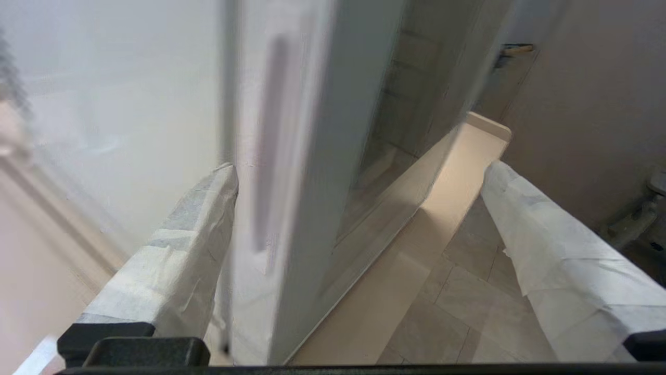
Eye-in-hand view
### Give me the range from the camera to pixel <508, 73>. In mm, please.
1927

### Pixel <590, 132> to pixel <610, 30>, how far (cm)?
50.4

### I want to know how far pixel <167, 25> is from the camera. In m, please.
0.138

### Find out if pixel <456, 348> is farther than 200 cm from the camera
no

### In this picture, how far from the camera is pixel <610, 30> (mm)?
1610

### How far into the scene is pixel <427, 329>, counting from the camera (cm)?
153.9

